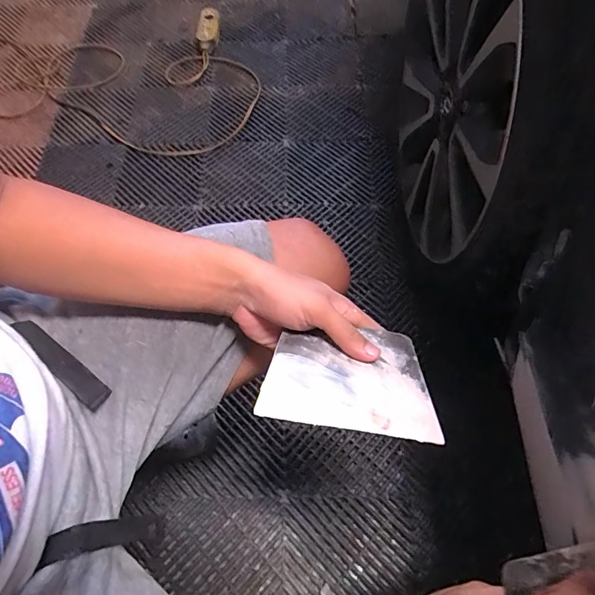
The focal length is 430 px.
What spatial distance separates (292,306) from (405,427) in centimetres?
13.1

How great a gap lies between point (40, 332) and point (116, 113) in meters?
0.902

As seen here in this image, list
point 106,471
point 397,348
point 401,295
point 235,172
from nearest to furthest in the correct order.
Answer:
point 397,348
point 106,471
point 401,295
point 235,172

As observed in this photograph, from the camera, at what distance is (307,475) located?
0.719 meters

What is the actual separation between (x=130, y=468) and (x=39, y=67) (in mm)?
1259

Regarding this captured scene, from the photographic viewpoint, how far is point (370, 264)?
920 millimetres

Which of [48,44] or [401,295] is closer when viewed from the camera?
[401,295]

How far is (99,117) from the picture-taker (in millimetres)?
1123

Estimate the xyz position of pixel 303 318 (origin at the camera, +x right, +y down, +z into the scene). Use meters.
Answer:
(0.005, 0.017, 0.355)

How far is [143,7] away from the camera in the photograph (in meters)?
1.365

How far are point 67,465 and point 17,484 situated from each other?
7.0 cm

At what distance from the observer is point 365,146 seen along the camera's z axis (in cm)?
106.7

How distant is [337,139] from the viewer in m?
1.091

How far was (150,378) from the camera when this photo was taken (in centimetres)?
42.8

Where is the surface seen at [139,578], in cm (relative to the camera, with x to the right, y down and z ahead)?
(-16.3, 28.9, 43.9)

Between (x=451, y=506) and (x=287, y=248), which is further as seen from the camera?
(x=451, y=506)

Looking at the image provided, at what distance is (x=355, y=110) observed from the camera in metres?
1.086

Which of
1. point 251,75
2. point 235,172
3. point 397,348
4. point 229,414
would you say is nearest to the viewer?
point 397,348

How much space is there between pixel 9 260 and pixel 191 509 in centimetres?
51.5

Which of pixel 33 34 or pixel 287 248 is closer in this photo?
pixel 287 248

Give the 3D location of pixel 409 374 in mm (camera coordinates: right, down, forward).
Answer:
(96, 66, 368)

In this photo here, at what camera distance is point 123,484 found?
0.451m

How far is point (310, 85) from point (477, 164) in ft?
2.637
